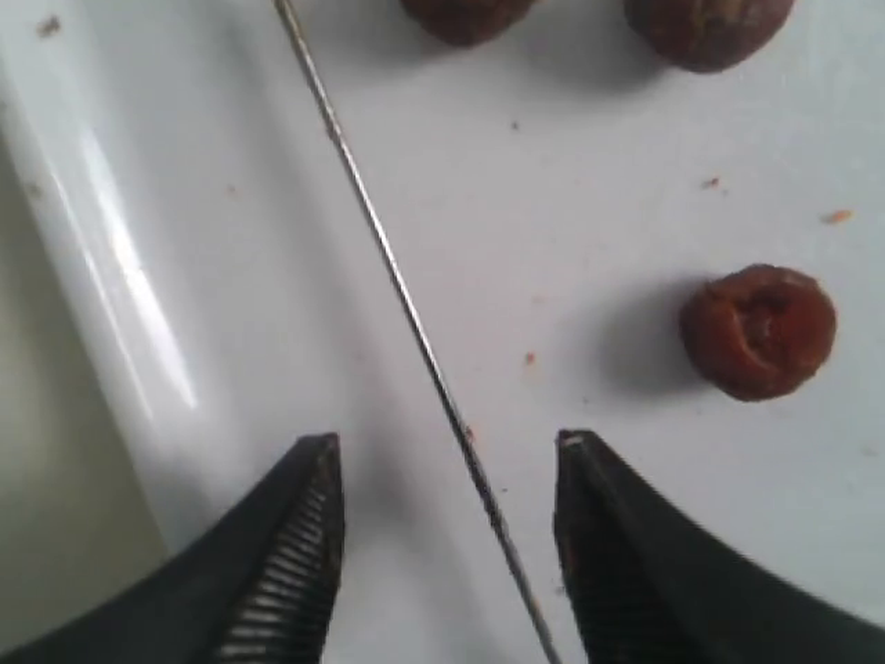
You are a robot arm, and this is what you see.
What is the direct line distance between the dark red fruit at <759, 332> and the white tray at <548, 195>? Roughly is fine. 2 inches
